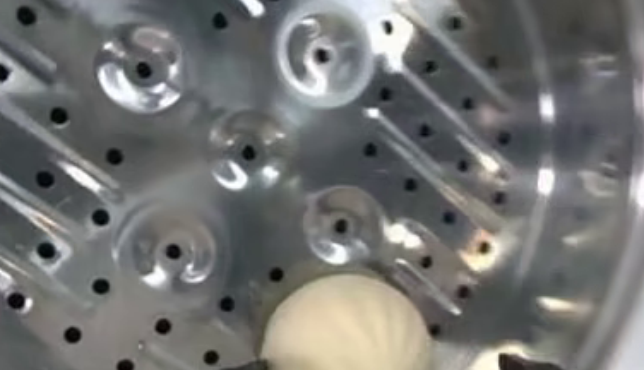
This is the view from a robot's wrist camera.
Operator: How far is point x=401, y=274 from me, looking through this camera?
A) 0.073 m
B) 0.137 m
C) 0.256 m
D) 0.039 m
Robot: C
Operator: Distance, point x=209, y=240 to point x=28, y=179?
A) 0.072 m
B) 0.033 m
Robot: A
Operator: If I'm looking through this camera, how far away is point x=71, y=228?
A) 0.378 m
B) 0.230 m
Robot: B
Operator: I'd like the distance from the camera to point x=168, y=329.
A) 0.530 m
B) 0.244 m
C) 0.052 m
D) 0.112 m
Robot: B
